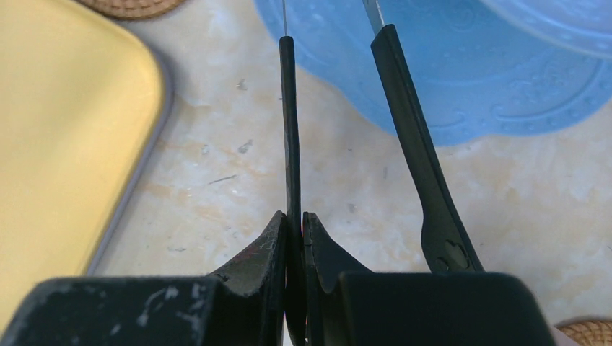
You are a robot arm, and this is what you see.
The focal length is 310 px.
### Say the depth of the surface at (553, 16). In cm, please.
approx. 18.0 cm

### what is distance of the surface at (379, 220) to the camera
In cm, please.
approx. 20.6 cm

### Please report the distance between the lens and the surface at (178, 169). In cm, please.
approx. 19.8 cm

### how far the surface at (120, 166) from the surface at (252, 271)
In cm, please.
approx. 15.1 cm

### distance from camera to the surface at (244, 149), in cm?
approx. 19.8 cm

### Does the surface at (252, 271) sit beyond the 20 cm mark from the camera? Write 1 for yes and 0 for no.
0

